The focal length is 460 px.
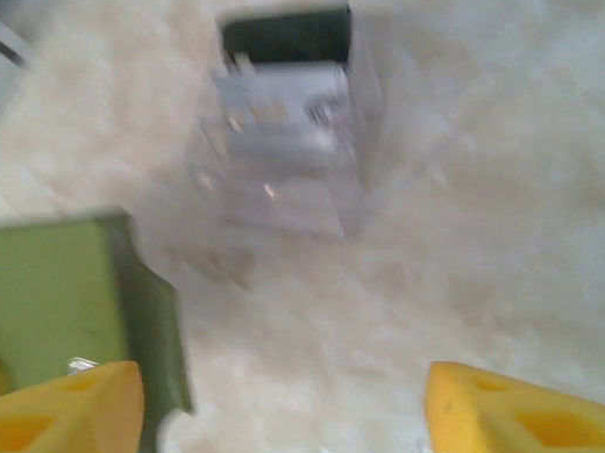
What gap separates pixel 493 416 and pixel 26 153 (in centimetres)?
51.3

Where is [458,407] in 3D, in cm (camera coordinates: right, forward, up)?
(2.7, 8.1, -3.1)

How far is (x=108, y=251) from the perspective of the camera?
0.474ft

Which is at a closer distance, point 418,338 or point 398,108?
point 418,338

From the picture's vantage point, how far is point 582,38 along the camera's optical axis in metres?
0.267

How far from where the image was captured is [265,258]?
0.299 meters

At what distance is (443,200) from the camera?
0.266 meters

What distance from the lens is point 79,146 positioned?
42.6 cm

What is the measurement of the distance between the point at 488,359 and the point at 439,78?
0.570 ft

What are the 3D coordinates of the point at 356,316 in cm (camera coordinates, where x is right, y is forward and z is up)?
(3.0, 26.2, -5.1)

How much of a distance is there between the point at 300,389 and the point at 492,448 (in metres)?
0.201

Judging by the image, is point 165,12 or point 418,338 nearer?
point 418,338

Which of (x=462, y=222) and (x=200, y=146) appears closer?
(x=462, y=222)

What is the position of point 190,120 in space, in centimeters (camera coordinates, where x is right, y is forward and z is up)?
(-9.4, 37.6, 8.9)

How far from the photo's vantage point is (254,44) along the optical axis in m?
0.284

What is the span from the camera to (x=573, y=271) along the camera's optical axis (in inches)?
8.96

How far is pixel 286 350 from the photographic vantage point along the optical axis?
27.1 cm

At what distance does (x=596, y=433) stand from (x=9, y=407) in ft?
0.291

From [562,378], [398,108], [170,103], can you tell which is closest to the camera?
[562,378]

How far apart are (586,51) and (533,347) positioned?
6.73 inches

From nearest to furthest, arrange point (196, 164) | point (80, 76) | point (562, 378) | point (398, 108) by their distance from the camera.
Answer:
point (562, 378), point (398, 108), point (196, 164), point (80, 76)

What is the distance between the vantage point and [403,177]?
0.921 feet

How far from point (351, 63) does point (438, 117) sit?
0.068 meters
